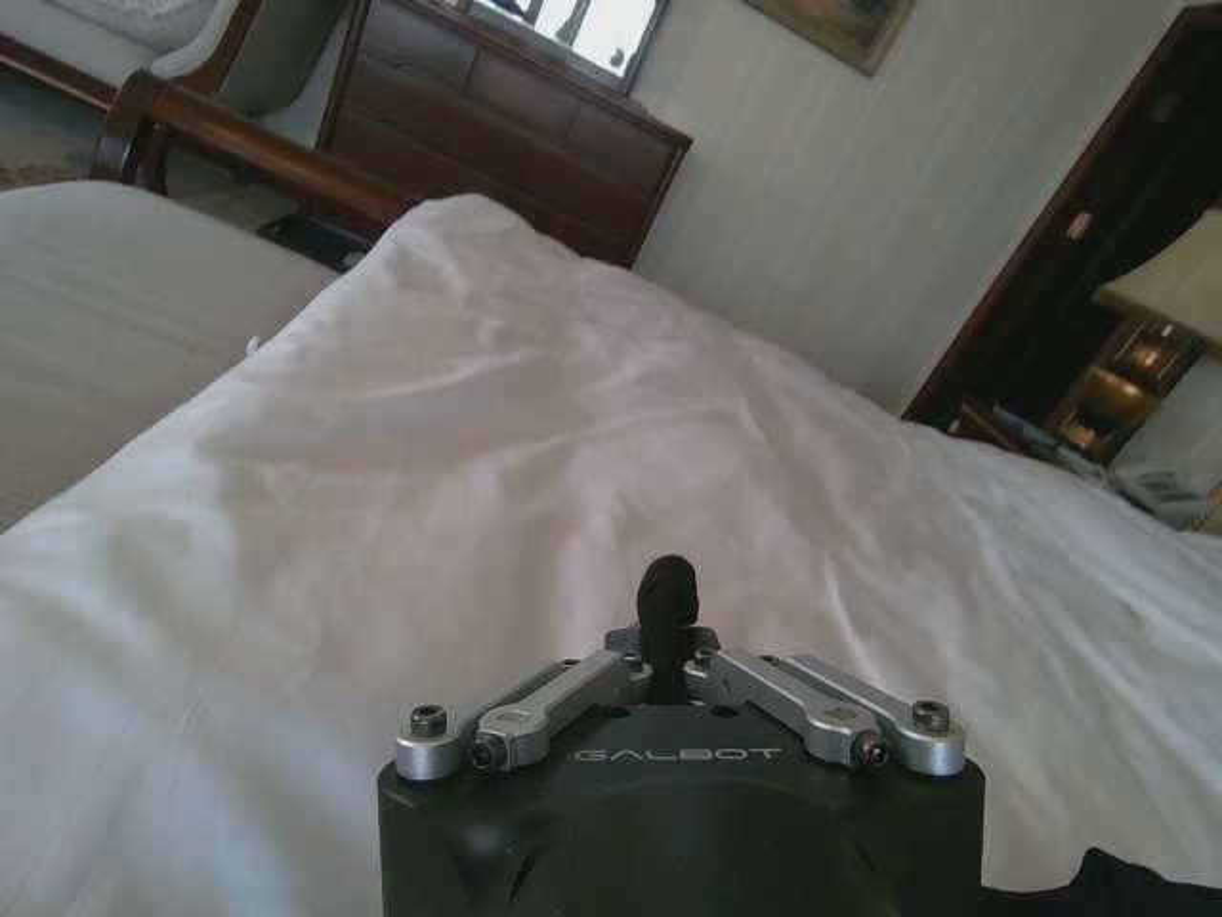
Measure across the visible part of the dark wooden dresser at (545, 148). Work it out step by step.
True size ≈ 111.8 cm
Opposite edges: (341, 65), (663, 197)
Size in pixels = √((663 - 341)² + (197 - 65)²) = 348 px
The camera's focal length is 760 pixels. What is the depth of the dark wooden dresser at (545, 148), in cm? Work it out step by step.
Distance = focal length × true size / size in pixels = 760 × 111.8 / 348 = 244.2 cm
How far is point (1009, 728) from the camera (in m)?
0.518
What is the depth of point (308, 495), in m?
0.380
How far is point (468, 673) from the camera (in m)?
0.330
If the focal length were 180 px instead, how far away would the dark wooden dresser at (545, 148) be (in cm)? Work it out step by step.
Distance = focal length × true size / size in pixels = 180 × 111.8 / 348 = 57.8 cm
